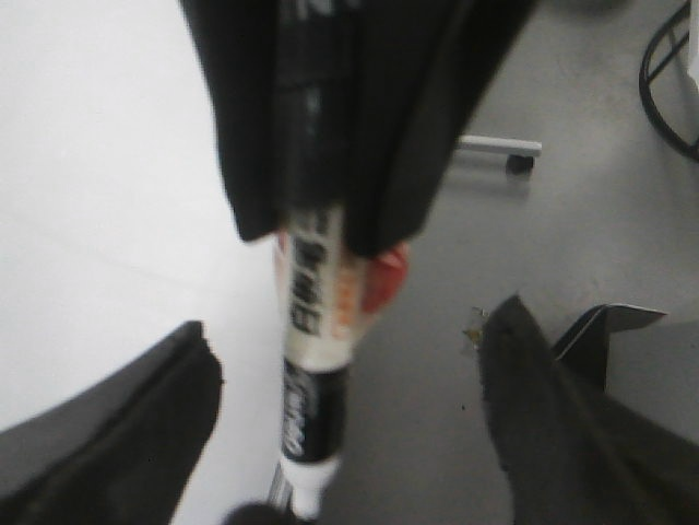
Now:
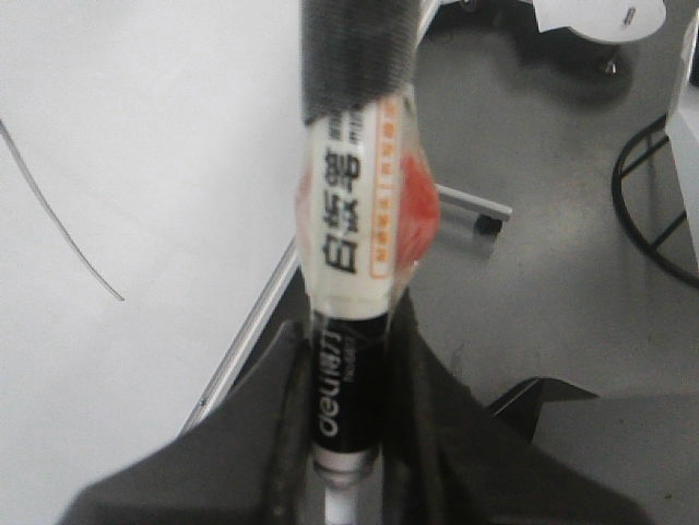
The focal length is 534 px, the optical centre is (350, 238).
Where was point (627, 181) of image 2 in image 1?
[655, 84]
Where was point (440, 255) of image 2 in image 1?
[477, 204]
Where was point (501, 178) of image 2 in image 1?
[524, 111]
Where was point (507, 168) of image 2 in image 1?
[527, 100]
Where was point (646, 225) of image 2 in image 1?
[682, 127]
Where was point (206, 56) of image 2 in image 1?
hidden
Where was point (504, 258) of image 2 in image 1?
[542, 193]
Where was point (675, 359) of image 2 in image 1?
out of view
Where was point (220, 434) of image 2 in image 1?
on the gripper
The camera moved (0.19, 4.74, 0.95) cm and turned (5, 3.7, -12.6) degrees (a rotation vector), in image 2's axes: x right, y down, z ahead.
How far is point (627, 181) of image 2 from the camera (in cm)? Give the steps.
Same point in image 1: (655, 84)
Lens distortion: small
Corrected for the turn = (655, 84) rotated by (-5, -3.7, 12.6) degrees = (626, 200)
Parallax in y = 200 - 181 = 19 px
Pixels from centre = 200 - 238 = -38 px
Depth = (focal length * move down - pixels from centre * move ahead) / parallax = (534 * 4.74 - (-38) * 0.95) / 19 = (2531.16 - (-36.1)) / 19 = 2567.26 / 19 = 135.1 cm
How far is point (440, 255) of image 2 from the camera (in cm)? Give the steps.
Same point in image 1: (477, 204)
Lens distortion: small
Corrected for the turn = (477, 204) rotated by (-5, -3.7, 12.6) degrees = (441, 275)
Parallax in y = 275 - 255 = 20 px
Pixels from centre = 275 - 238 = 37 px
Depth = (focal length * move down - pixels from centre * move ahead) / parallax = (534 * 4.74 - 37 * 0.95) / 20 = (2531.16 - 35.15) / 20 = 2496.01 / 20 = 124.8 cm
